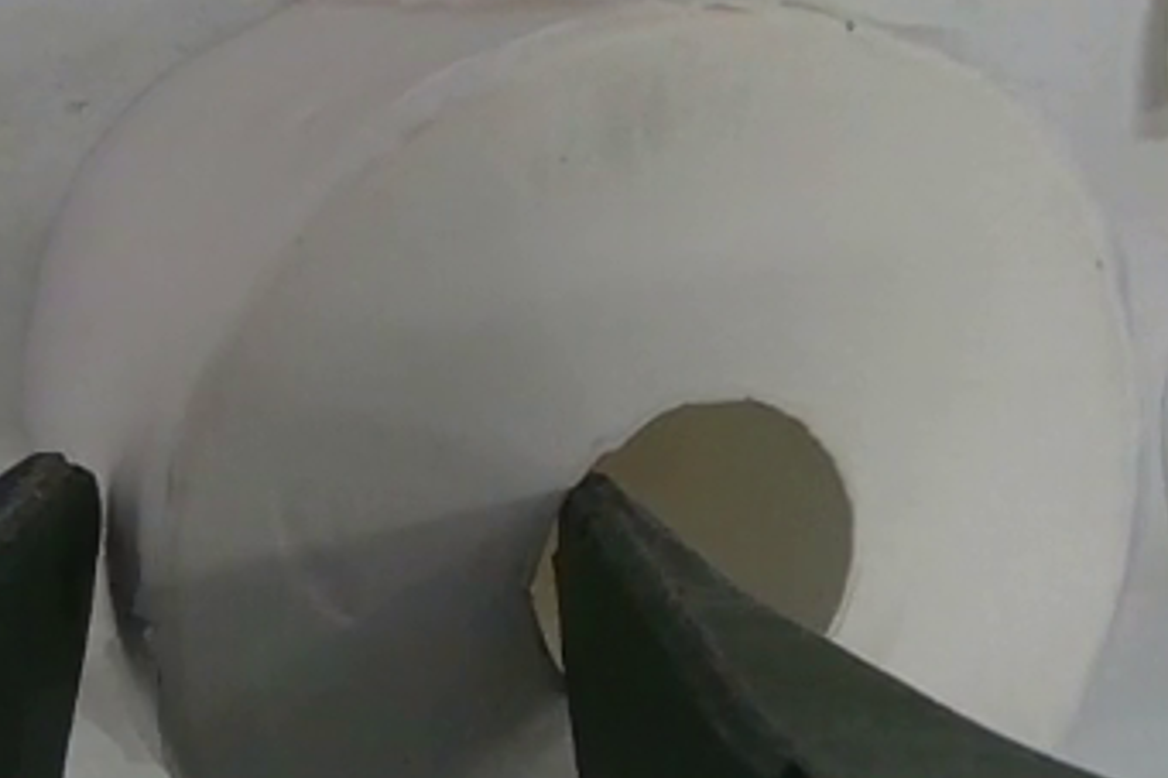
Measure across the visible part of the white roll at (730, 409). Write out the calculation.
Real size: about 10.4 cm
Opposite edges: (147, 648), (1104, 257)
Size in the image = sqrt((1104 - 147)^2 + (648 - 257)^2) = 1034 px
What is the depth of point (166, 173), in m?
0.186
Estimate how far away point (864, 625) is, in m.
0.154
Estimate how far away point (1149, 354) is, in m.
0.295
